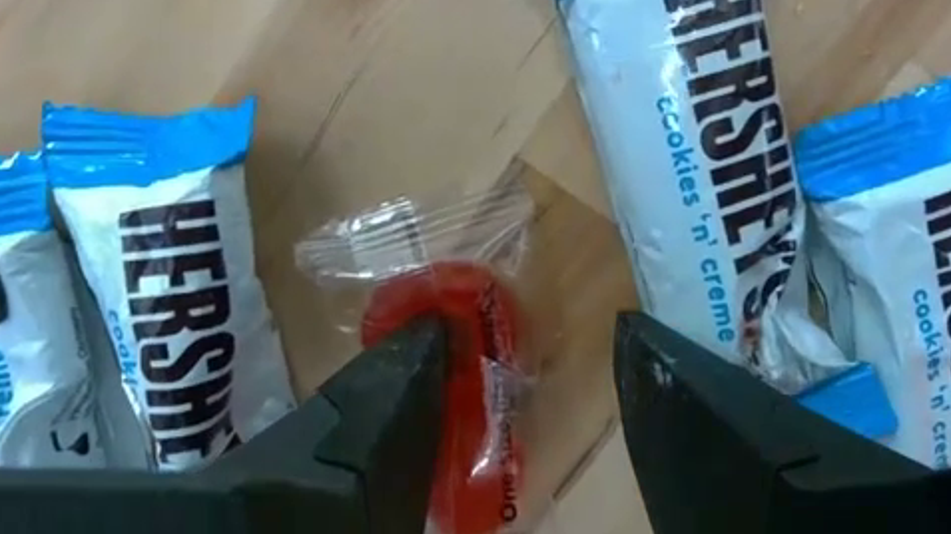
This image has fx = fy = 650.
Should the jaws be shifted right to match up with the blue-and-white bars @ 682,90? yes
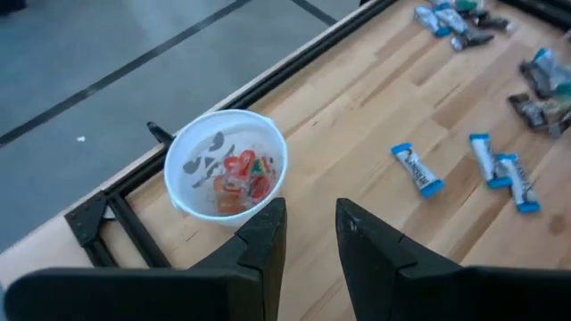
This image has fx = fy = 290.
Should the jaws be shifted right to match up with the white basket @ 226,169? no
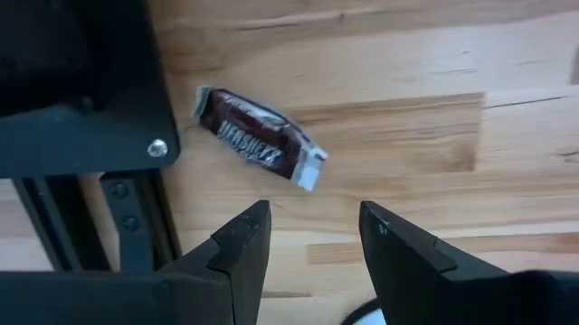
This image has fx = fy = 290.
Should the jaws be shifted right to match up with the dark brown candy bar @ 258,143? no
